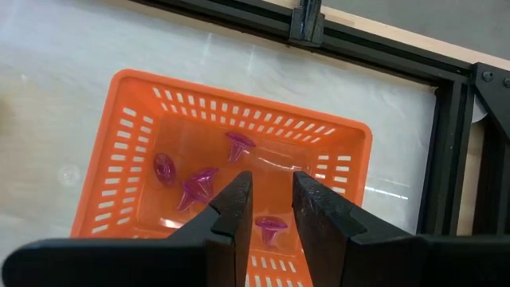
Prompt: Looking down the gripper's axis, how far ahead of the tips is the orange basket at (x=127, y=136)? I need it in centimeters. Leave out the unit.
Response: 5.6

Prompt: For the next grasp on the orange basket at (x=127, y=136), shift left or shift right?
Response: left

